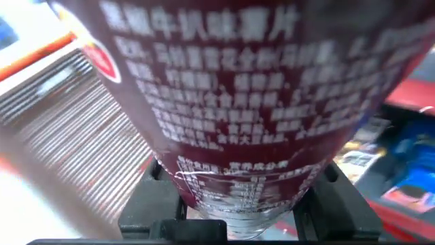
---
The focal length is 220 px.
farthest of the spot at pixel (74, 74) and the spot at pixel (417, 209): The spot at pixel (417, 209)
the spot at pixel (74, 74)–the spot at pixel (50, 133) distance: 0.140 m
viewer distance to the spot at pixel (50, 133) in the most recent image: 0.477 m
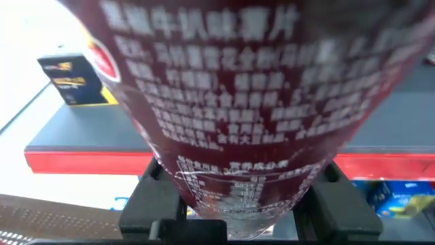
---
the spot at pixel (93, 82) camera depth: 0.386 m
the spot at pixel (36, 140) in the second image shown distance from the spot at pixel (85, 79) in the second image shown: 0.126 m
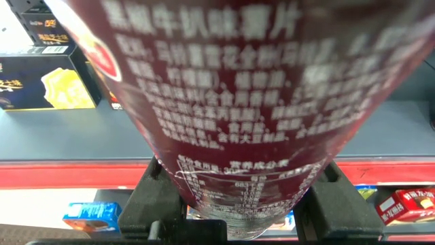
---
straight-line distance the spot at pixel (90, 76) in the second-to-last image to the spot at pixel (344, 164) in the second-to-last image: 0.418 m
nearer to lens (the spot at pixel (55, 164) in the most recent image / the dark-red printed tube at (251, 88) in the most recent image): The dark-red printed tube at (251, 88) in the most recent image
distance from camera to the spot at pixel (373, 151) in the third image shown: 0.342 m
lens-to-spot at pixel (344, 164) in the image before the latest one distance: 0.305 m
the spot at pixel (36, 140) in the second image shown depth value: 0.362 m
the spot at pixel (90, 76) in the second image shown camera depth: 0.378 m
